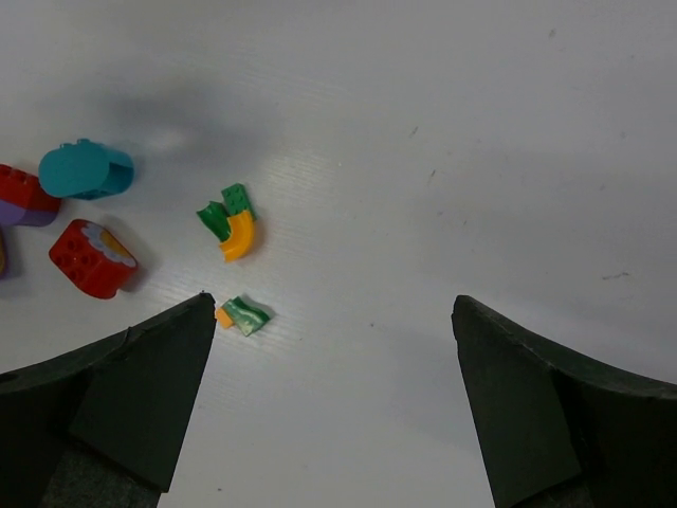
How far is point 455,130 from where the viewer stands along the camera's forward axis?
30.9 cm

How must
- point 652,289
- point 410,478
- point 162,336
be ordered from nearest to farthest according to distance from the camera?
point 162,336 → point 652,289 → point 410,478

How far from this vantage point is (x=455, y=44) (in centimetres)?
30.7

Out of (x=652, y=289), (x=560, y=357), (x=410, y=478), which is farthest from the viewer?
(x=410, y=478)

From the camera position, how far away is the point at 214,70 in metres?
0.34

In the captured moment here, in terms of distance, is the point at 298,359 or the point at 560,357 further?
the point at 298,359

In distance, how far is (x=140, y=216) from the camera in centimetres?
34.8

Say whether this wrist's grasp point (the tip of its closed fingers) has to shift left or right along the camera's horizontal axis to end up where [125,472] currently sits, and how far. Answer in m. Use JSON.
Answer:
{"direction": "left", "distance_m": 0.044}

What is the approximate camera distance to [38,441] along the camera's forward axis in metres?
0.07

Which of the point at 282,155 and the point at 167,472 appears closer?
the point at 167,472

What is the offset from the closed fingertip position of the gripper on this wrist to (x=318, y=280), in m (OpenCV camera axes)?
(-0.017, 0.005, 0.178)

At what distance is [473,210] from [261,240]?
16.6 cm

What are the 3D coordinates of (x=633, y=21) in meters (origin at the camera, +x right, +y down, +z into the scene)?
(0.201, -0.162, 0.289)

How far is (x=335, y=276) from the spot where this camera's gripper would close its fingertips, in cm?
17.6

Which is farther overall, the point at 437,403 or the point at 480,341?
the point at 437,403

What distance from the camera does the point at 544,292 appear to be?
30.3 centimetres

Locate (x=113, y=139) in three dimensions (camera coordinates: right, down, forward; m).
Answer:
(-0.198, -0.096, 0.350)

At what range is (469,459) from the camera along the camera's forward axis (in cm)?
31.4

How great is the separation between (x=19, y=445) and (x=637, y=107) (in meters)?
0.37

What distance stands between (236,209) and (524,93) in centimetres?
23.3

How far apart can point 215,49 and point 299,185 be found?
132 millimetres

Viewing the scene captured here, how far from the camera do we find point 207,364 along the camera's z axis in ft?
1.12

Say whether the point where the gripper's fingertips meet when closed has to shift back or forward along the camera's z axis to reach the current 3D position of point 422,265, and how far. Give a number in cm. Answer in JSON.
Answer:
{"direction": "forward", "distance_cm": 16.6}

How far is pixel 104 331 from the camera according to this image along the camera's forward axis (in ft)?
1.17

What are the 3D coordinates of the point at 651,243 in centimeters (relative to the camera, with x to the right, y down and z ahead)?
(21.6, -0.6, 29.2)

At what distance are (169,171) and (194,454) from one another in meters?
0.24

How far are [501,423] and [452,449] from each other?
244mm
